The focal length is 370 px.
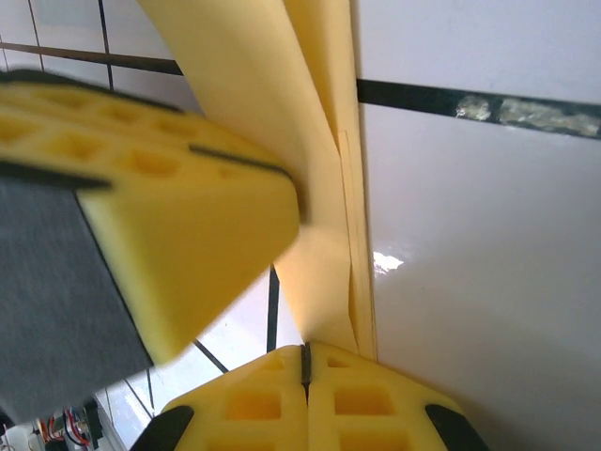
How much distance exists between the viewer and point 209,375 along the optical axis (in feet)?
0.479

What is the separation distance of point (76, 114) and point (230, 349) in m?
0.087

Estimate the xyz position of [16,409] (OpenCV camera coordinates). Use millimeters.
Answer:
(-52, 33, 67)

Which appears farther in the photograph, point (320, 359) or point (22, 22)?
point (22, 22)

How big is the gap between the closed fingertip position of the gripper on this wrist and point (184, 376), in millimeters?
98

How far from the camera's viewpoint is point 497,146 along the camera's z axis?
0.053 m

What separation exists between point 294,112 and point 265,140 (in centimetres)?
1.2

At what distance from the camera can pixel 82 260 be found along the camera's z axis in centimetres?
5.4

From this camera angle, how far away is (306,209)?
8.1 centimetres

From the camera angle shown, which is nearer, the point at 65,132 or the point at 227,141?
the point at 65,132

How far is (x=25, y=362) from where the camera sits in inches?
2.43

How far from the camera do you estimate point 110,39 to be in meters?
0.135

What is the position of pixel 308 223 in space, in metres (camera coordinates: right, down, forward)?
(0.002, -0.001, 0.082)

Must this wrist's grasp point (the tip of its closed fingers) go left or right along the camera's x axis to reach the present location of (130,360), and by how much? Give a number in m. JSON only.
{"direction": "left", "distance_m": 0.032}

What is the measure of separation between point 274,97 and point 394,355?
6.0cm

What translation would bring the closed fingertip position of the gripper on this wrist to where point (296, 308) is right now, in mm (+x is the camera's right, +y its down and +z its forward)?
(-3, -15, 0)

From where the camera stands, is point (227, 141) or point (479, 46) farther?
point (227, 141)

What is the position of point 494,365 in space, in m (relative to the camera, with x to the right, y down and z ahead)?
(0.033, 0.023, 0.062)

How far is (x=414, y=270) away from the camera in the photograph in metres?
0.068

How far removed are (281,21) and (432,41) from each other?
1.17 inches

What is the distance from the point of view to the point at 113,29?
0.132 m

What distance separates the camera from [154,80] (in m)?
0.119

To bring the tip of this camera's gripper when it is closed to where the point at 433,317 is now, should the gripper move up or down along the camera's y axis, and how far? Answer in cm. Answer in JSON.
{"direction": "up", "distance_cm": 1.8}

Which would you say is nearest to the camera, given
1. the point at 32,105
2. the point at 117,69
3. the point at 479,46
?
the point at 479,46

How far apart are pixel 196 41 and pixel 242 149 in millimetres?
31

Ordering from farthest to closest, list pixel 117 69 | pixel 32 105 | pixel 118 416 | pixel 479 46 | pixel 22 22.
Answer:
1. pixel 118 416
2. pixel 22 22
3. pixel 117 69
4. pixel 32 105
5. pixel 479 46
